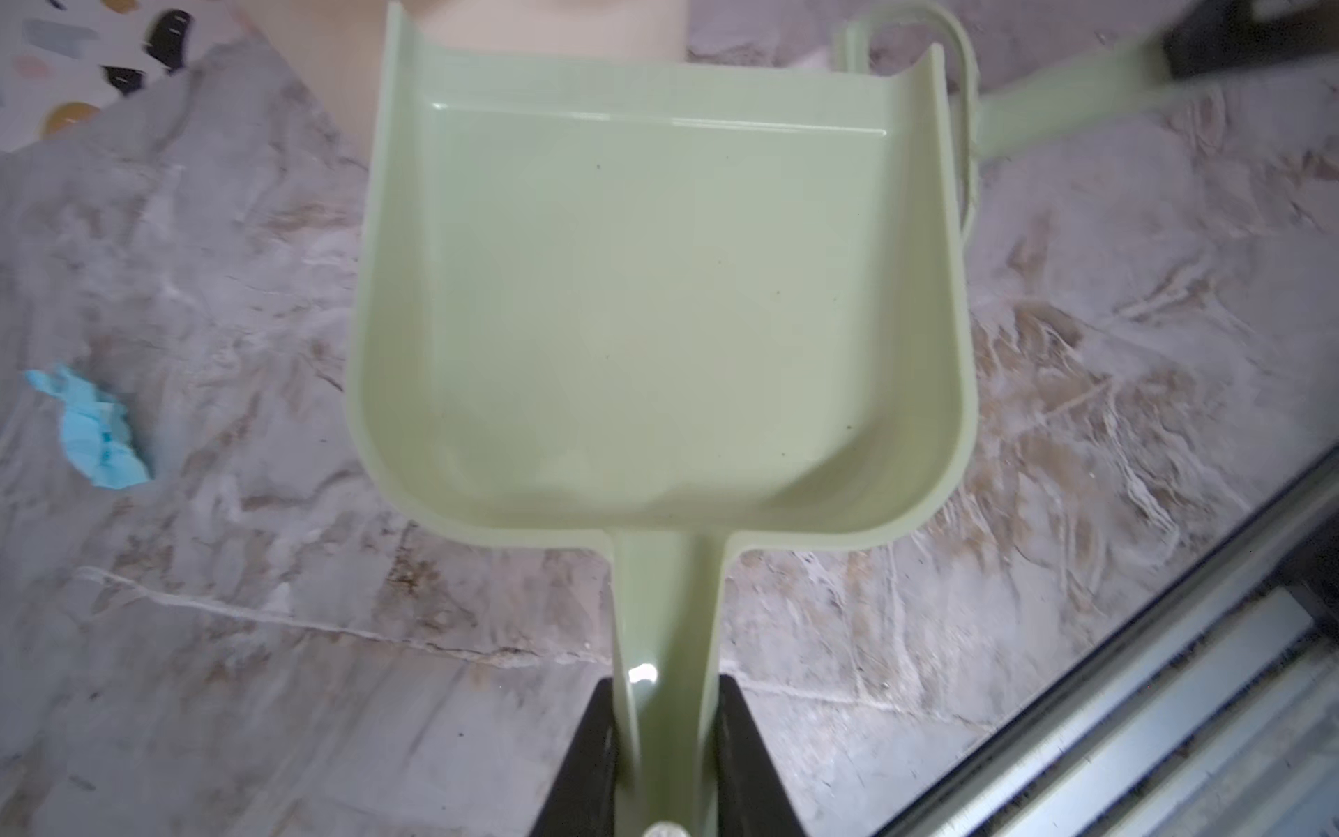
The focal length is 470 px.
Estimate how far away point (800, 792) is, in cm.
25.3
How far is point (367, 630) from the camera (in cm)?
28.0
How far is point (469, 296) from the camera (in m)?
0.113
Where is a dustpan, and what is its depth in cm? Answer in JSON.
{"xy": [662, 353], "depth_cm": 11.4}
